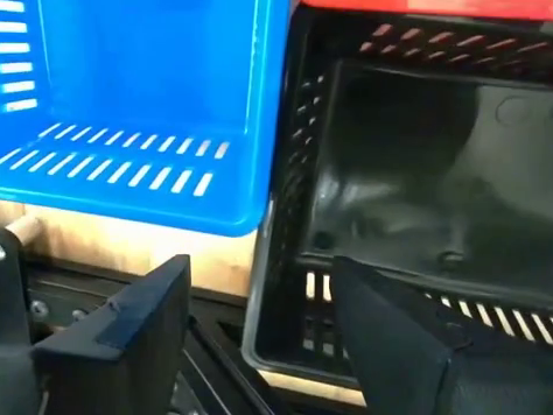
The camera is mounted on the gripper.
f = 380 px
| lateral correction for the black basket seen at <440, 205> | right |
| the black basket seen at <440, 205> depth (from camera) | 157 millimeters |
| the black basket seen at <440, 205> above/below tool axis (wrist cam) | up 3 millimeters |
